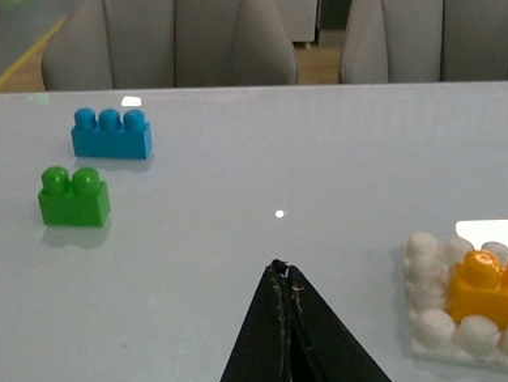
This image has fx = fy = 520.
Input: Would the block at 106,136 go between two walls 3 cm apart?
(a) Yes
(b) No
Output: (b) No
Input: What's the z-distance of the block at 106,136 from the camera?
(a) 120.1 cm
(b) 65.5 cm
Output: (b) 65.5 cm
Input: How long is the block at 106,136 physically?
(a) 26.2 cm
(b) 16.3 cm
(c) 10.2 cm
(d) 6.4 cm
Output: (c) 10.2 cm
